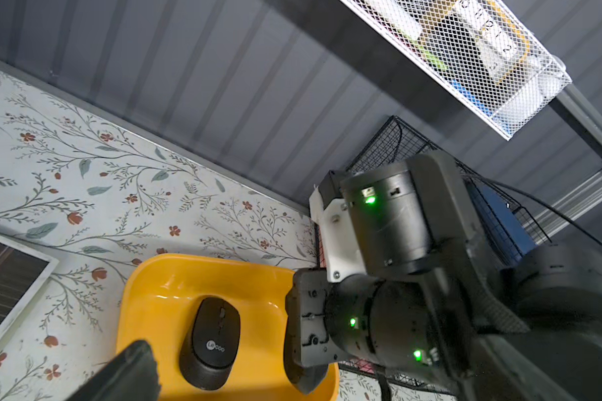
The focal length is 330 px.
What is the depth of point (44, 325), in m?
0.32
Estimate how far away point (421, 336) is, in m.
0.18
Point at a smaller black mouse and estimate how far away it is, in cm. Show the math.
Position in the image: (211, 343)
Edges: (187, 334), (236, 353)
Span in pixels = √((236 − 187)² + (353 − 334)²) = 53 px
Real span ≈ 5.7 cm
Depth = focal length × real span / span in pixels = 330 × 5.7 / 53 = 35.5 cm
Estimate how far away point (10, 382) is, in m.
0.28
